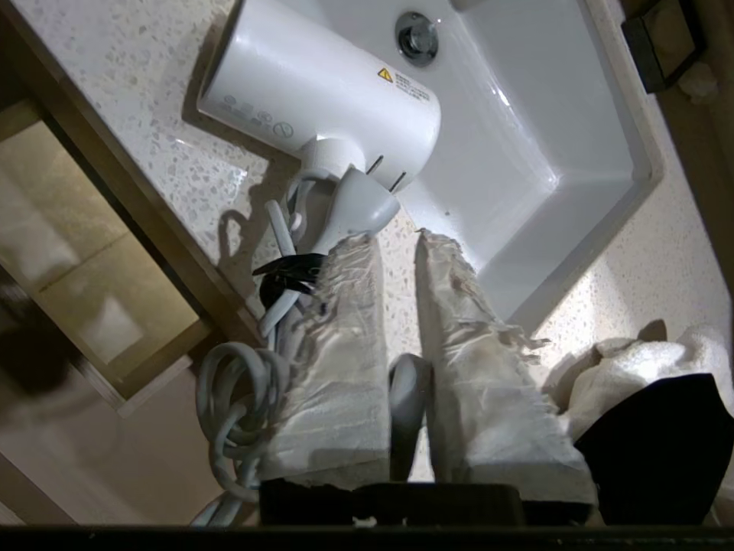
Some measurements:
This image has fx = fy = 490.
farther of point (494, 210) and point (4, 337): Point (4, 337).
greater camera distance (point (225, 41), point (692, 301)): Point (692, 301).
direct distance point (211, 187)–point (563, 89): 43 centimetres.
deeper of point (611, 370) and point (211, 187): Point (611, 370).
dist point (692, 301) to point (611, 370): 21 centimetres.
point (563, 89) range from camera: 53 centimetres.
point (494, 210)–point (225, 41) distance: 41 centimetres.
